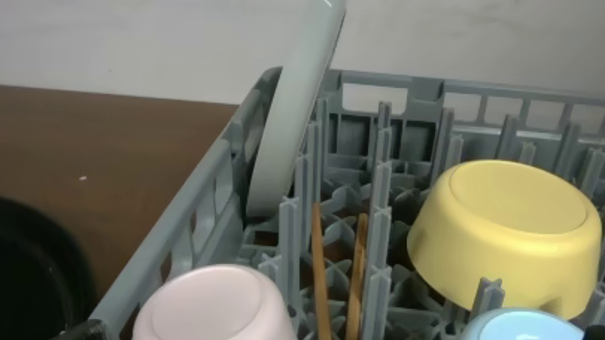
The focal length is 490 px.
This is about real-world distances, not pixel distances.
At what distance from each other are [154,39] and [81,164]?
0.202 m

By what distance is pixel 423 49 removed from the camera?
575 mm

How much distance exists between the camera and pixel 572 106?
1.409 feet

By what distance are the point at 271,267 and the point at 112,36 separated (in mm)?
461

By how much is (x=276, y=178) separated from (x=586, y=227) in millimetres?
181

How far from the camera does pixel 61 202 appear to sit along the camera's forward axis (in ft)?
1.451

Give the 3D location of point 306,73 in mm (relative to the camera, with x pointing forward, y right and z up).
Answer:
(292, 3, 58)

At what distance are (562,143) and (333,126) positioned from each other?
0.212 meters

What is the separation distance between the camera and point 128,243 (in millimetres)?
393

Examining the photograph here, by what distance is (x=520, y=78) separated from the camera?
575 mm

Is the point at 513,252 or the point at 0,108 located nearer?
the point at 513,252

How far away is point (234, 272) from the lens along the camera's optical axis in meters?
0.202

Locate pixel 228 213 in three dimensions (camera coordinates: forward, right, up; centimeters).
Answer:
(32.7, -4.8, -2.9)

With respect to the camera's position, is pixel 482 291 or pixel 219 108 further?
pixel 219 108

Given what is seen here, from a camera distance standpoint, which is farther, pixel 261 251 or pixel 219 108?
pixel 219 108

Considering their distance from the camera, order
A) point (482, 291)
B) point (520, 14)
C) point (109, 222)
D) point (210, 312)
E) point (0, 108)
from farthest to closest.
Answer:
point (0, 108), point (520, 14), point (109, 222), point (482, 291), point (210, 312)

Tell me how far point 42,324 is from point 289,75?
221mm

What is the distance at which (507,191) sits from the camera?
280 millimetres

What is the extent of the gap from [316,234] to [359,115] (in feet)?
0.554

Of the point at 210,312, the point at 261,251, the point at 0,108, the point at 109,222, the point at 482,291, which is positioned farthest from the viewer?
the point at 0,108

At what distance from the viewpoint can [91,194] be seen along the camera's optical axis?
1.485 feet

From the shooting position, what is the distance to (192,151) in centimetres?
52.6

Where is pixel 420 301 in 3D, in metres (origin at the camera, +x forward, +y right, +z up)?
(0.315, 0.079, -0.088)
